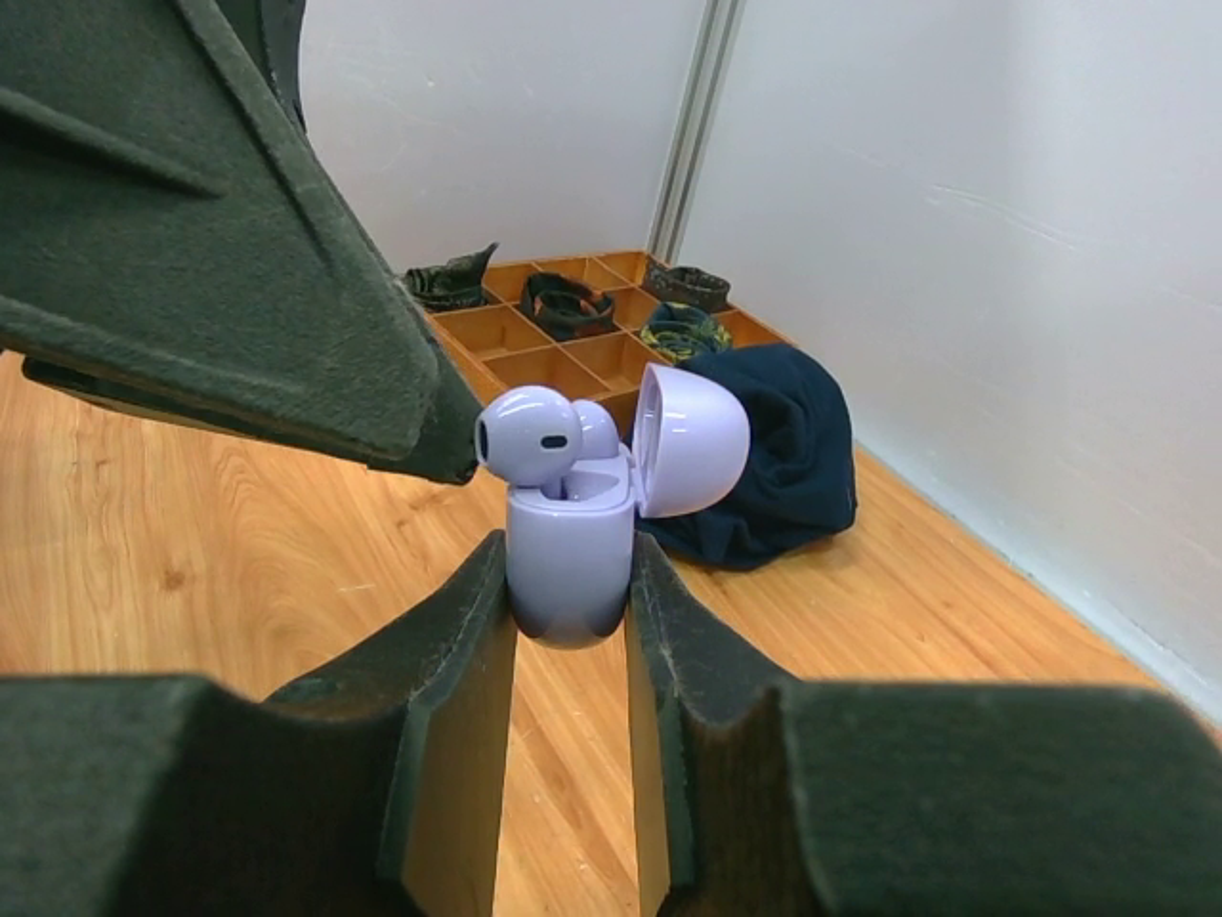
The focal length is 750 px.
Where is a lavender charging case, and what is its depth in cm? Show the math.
Pixel: (569, 530)
Opposite edges: (514, 613), (707, 380)
Size in the image = sqrt((707 - 514)**2 + (613 - 380)**2) = 303 px
True size ~ 4.8 cm
Depth = focal length * true size / size in the image = 750 * 4.8 / 303 = 11.9 cm
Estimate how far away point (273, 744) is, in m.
0.043
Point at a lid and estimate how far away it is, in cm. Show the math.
Pixel: (690, 428)
Opposite edges: (691, 373), (691, 511)
Size in the image = 511 - 373 = 138 px
True size ~ 2.2 cm
Depth = focal length * true size / size in the image = 750 * 2.2 / 138 = 12.0 cm
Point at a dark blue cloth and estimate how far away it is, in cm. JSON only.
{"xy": [795, 495], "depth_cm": 52.4}
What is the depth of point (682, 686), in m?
0.075
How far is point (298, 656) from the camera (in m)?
0.413
